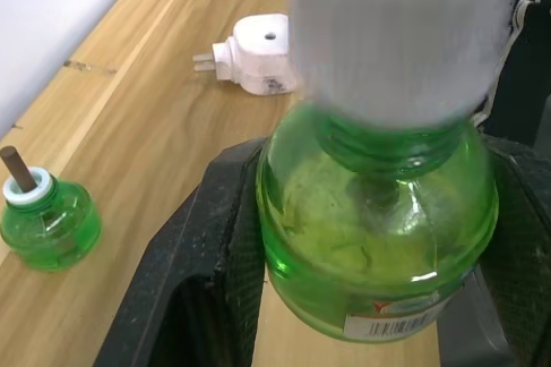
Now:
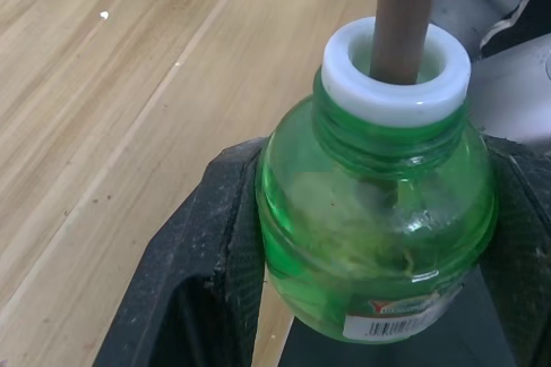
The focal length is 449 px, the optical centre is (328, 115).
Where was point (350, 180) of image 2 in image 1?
moved
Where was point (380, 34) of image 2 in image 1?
moved
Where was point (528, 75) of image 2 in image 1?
out of view
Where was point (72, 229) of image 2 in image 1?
out of view
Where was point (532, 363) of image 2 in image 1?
on the gripper
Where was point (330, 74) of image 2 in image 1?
moved
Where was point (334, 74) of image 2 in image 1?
moved
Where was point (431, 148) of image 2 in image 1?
on the gripper
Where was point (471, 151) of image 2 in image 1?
on the gripper
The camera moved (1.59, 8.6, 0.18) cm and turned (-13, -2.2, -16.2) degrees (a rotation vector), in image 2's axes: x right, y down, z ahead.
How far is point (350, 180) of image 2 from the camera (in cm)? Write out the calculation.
Same point in image 1: it moved, so can't triangulate
Depth ≈ 6.8 cm
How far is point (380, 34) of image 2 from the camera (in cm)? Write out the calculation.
Same point in image 1: it moved, so can't triangulate
Depth ≈ 6.3 cm
